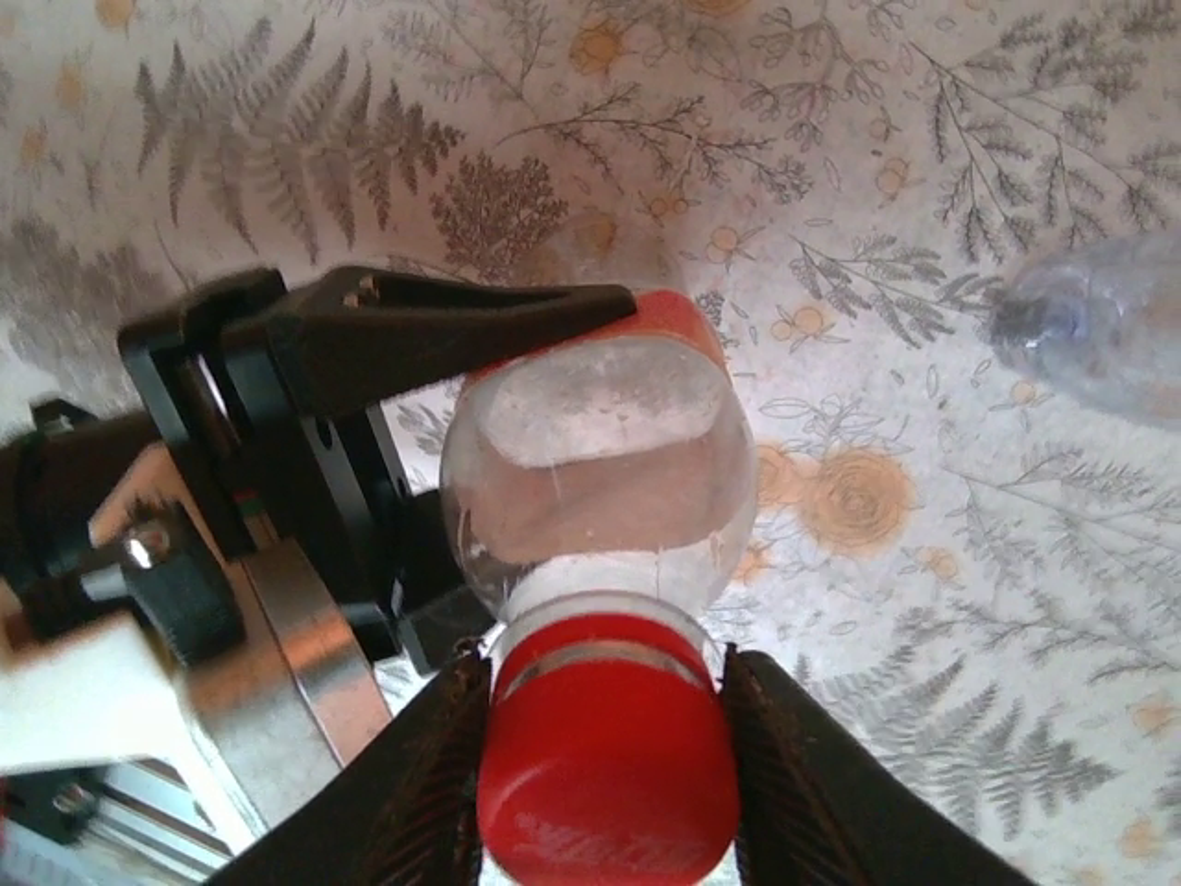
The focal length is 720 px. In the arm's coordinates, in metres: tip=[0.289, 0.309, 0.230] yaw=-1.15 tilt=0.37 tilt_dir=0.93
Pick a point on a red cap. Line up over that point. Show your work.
Red cap: at (609, 766)
Going straight down, the gripper lands at: (608, 690)
Offset right in the picture ≈ 0.003 m
Offset up in the picture ≈ 0.002 m
Picture right, in the arm's axes = (cos(yaw), sin(yaw)) = (cos(-1.15), sin(-1.15)) = (0.408, -0.913)
Picture up, in the arm's axes = (-sin(yaw), cos(yaw)) = (0.913, 0.408)
Move = offset right × picture right + offset up × picture up = 0.003 × (0.408, -0.913) + 0.002 × (0.913, 0.408) = (0.003, -0.002) m
New position = tip + move = (0.289, 0.309) + (0.003, -0.002) = (0.292, 0.307) m
Length of the move = √(0.003² + (-0.002)²) = 0.004 m
Lined up before the move (within 0.02 m)? 0.004 < 0.02, so yes
